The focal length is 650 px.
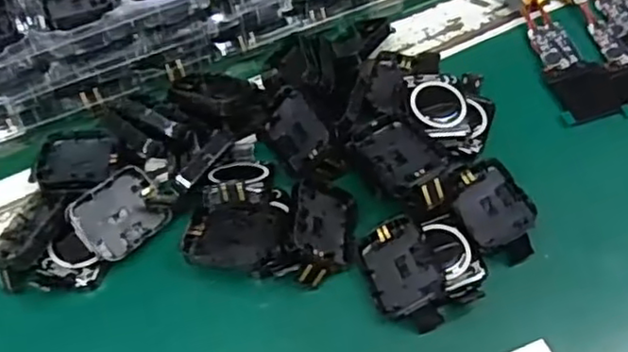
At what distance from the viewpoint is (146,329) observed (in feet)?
0.956

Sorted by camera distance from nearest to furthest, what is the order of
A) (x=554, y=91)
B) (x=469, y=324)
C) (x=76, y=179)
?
1. (x=469, y=324)
2. (x=76, y=179)
3. (x=554, y=91)

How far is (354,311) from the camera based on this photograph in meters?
0.290

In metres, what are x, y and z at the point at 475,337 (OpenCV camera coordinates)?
(0.070, 0.070, 0.283)

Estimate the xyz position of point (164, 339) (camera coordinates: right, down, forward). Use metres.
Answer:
(-0.066, 0.072, 0.289)

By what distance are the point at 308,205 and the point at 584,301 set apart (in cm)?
13.3

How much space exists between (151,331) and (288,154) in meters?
0.108

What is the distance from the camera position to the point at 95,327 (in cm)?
29.4

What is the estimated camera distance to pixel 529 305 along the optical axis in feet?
0.955

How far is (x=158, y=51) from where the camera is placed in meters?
0.352

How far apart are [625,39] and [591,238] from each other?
0.444ft

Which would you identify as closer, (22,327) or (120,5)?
(22,327)

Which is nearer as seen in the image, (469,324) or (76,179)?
(469,324)

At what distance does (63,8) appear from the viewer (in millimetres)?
329

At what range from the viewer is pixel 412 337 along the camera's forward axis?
284 millimetres

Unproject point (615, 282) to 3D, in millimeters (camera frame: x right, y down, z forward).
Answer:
(139, 49, 298)

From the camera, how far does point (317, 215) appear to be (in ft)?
1.009

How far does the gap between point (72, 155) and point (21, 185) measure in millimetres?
28

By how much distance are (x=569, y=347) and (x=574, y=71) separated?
16.3cm

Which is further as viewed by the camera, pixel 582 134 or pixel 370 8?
pixel 370 8

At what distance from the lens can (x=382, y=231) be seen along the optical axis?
0.298 meters

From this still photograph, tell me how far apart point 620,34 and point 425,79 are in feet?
0.440

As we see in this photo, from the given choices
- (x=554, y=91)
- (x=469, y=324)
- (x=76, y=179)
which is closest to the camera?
(x=469, y=324)
